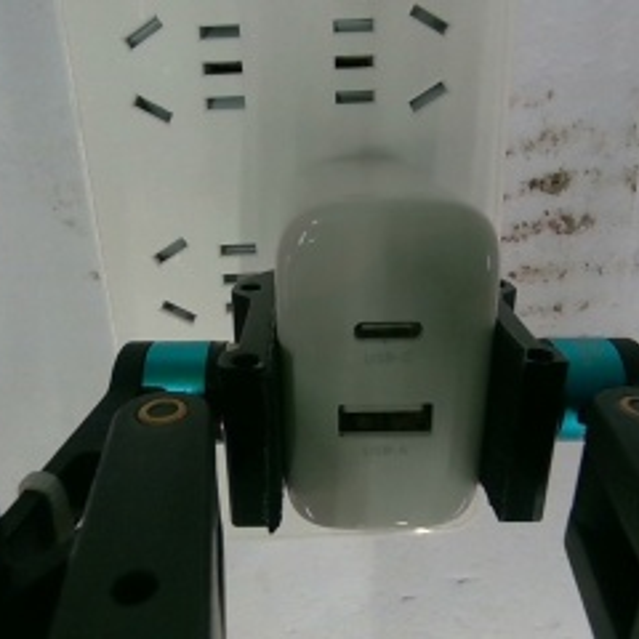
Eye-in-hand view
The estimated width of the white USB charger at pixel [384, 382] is 3.1 cm.
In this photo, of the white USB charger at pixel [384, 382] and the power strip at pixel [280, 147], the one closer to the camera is the white USB charger.
